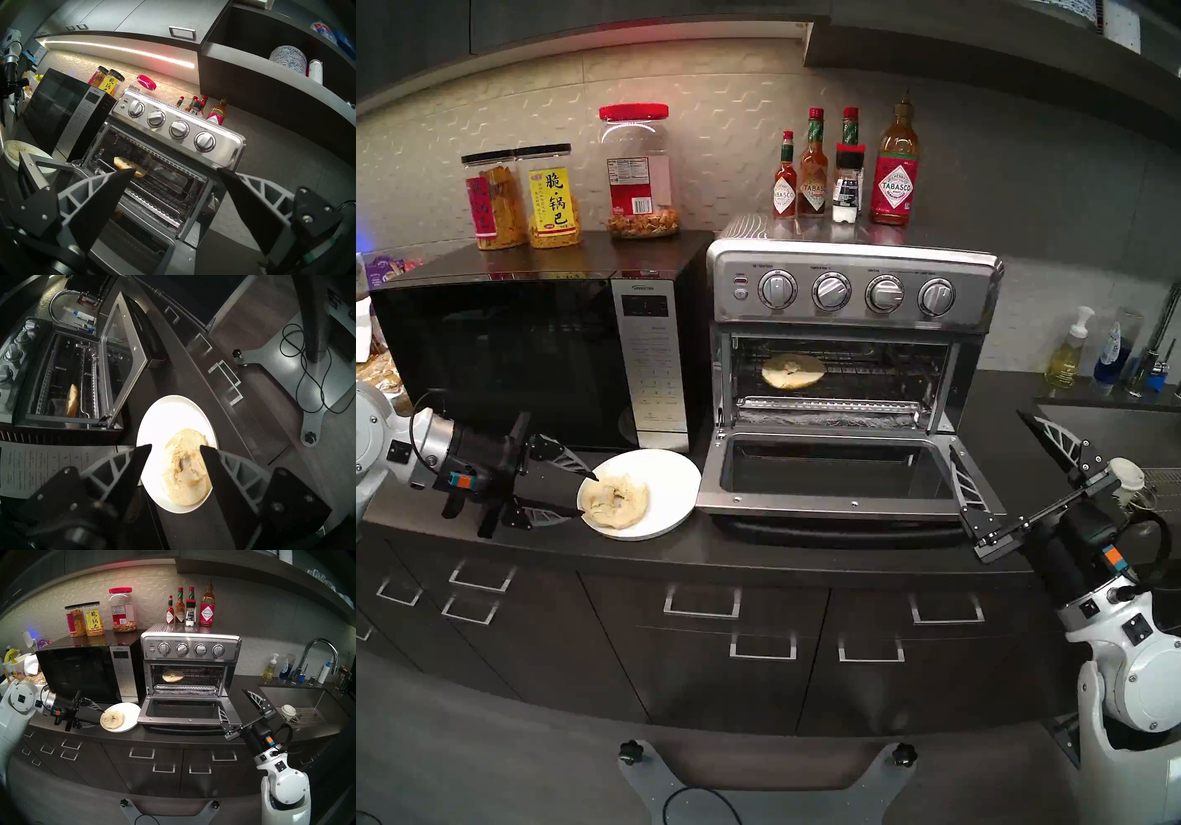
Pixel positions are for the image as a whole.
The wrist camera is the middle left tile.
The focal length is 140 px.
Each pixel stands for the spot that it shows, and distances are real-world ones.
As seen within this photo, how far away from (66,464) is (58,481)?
18.3 cm

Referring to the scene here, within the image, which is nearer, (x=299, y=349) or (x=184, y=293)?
(x=299, y=349)

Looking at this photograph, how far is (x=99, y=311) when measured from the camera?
1.099 m

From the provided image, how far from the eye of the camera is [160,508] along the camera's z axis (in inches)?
9.68

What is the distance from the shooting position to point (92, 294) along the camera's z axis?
3.767ft

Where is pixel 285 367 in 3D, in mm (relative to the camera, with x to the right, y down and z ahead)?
(632, -261, 755)

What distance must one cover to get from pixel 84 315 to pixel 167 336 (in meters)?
1.347

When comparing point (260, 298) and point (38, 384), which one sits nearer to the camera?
point (38, 384)

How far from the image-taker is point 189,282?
36.05 inches

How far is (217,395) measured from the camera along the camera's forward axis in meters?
0.205

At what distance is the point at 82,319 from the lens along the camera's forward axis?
1.067 metres

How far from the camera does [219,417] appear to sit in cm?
19.1

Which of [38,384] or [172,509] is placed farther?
[38,384]

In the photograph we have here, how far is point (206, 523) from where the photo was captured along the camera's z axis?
18.1 centimetres

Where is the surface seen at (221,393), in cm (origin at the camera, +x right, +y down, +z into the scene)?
(7.0, -2.9, 22.4)

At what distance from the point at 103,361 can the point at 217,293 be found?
48.17 inches

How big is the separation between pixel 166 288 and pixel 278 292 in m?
0.858
